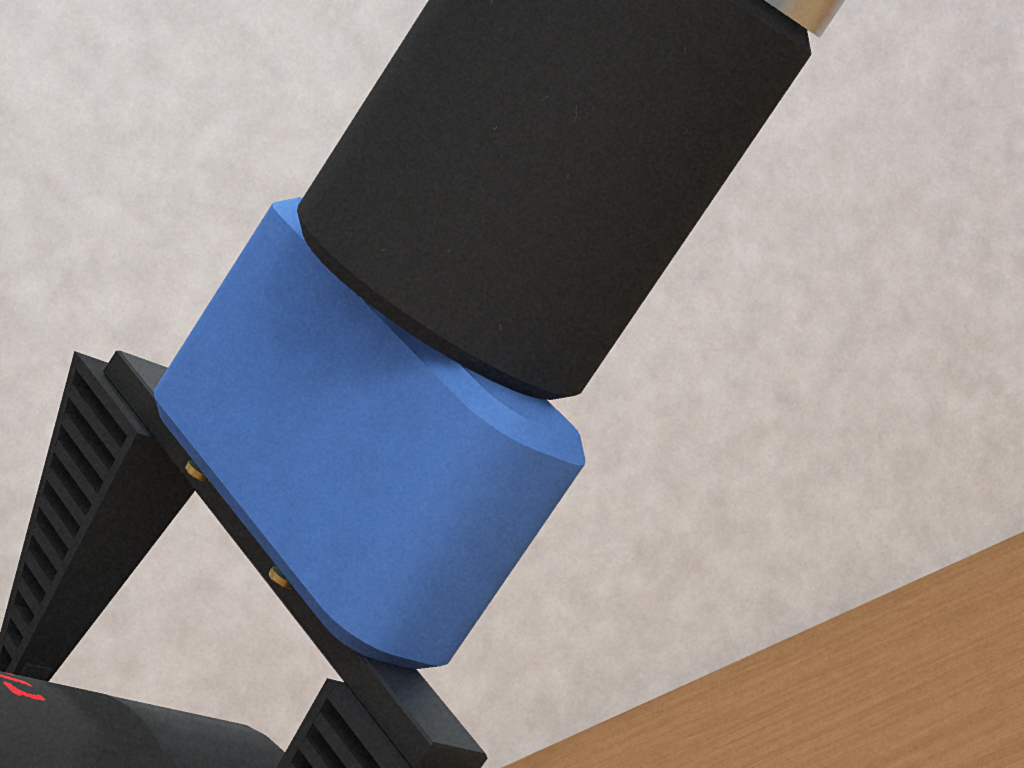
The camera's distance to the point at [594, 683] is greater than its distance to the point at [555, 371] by 11.2 ft.
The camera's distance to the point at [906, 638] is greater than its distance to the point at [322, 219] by 11.1 ft.
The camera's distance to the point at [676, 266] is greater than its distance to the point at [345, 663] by 11.3 ft.
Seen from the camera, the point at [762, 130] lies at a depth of 12.7 ft.
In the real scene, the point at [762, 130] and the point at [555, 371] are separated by 11.6 ft, point to point.
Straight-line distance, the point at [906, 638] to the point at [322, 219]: 11.4 ft.
